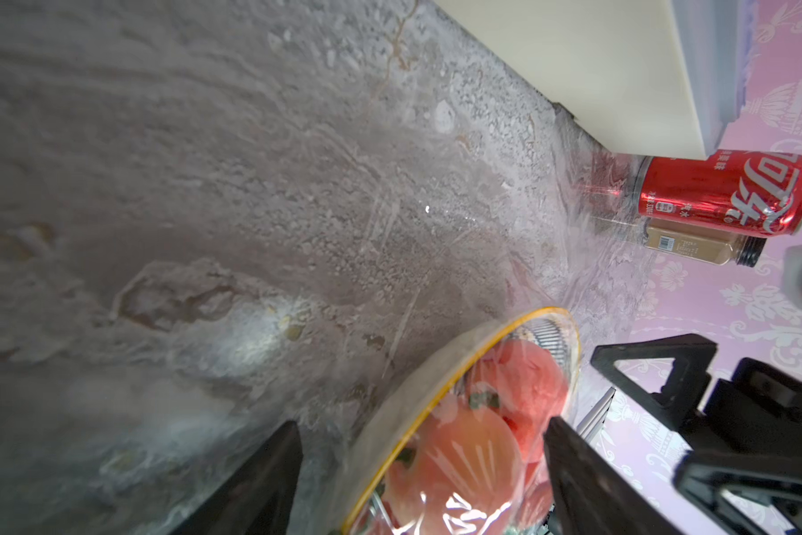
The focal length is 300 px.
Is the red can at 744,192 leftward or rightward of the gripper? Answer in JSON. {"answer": "right"}
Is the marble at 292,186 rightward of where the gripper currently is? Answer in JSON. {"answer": false}
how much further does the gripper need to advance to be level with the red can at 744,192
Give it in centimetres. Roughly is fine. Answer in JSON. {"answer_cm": 18}
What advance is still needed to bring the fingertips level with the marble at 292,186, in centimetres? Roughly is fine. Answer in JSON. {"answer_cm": 2}
